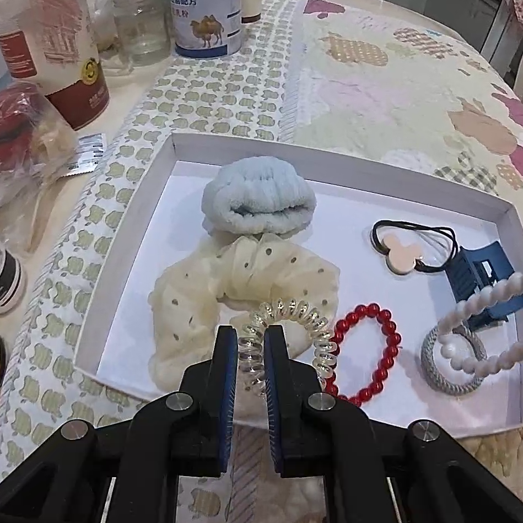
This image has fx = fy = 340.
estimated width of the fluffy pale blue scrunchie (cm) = 8.2
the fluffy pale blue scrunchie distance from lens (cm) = 22.8
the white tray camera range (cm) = 26.4
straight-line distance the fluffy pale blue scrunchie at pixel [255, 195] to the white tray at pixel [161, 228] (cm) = 8.5
